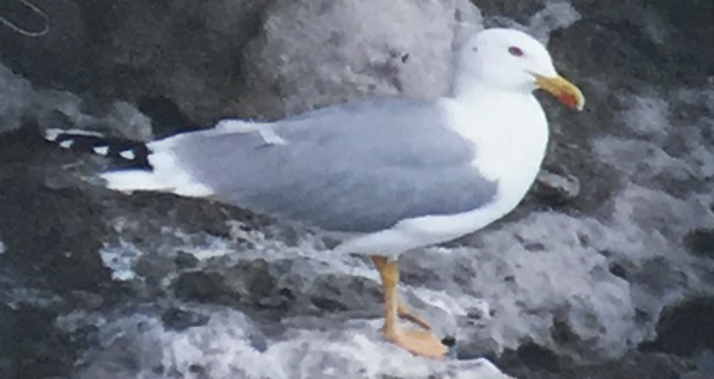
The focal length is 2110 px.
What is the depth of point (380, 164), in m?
2.19
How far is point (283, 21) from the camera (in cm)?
243.4
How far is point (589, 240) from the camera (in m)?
2.49
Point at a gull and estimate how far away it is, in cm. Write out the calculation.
Location: (382, 164)
Edges: (107, 185), (580, 109)
Size in the image = sqrt((580 - 107)^2 + (185 - 109)^2) = 479 px
Real size: about 50.0 cm
Depth = focal length * real size / size in the image = 2110 * 50.0 / 479 = 220.3 cm
